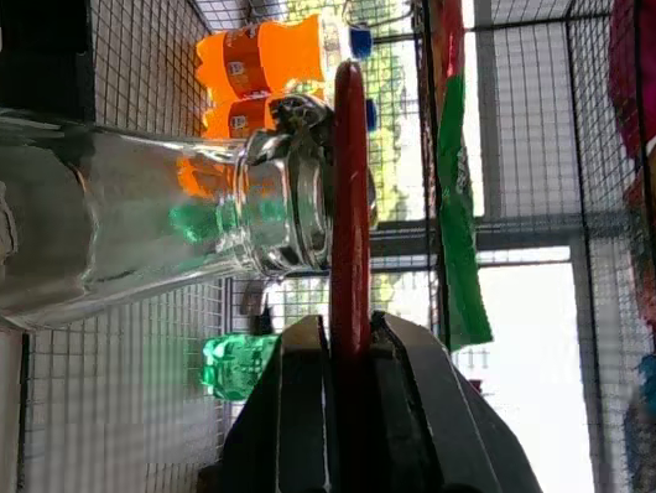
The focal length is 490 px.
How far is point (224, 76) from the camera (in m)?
0.444
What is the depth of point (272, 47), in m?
0.427
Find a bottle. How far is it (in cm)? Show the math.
Position in the image: (254, 61)
Edges: (195, 75), (370, 34)
Apparent size = sqrt((370 - 195)^2 + (75 - 34)^2) = 180 px
Physical size ≈ 16.3 cm
Depth = focal length * physical size / apparent size = 490 * 16.3 / 180 = 44.4 cm
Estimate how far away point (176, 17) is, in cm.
41.2
